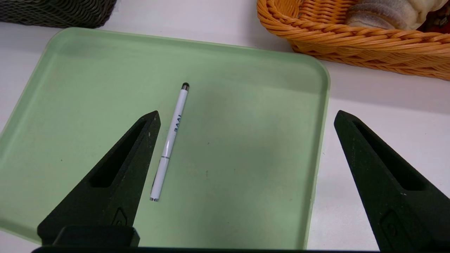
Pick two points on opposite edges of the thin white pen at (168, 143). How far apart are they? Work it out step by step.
Real span: about 14.1 cm
Edge pixels: (153, 200), (185, 82)
Span in pixels = sqrt((185 - 153)^2 + (200 - 82)^2) = 122 px
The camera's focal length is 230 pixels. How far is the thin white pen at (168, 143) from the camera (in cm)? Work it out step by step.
Depth = focal length * real span / span in pixels = 230 * 14.1 / 122 = 26.6 cm
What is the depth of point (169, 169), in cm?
25.7
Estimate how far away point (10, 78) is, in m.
0.33
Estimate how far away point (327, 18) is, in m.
0.29
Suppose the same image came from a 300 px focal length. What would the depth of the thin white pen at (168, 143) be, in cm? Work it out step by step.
Depth = focal length * real span / span in pixels = 300 * 14.1 / 122 = 34.7 cm
